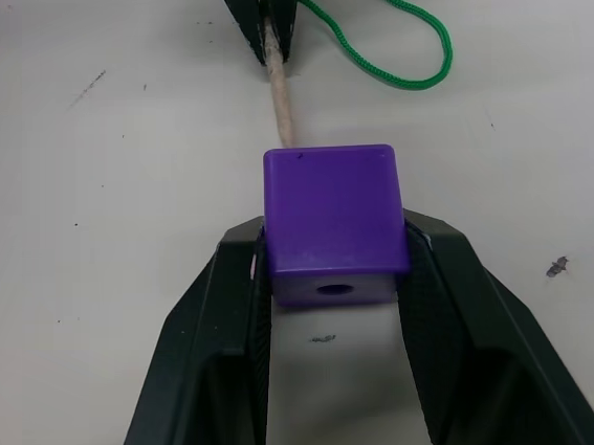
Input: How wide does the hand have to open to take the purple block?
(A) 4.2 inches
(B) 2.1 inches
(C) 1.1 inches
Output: (C) 1.1 inches
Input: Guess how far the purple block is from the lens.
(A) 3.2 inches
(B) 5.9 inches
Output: (A) 3.2 inches
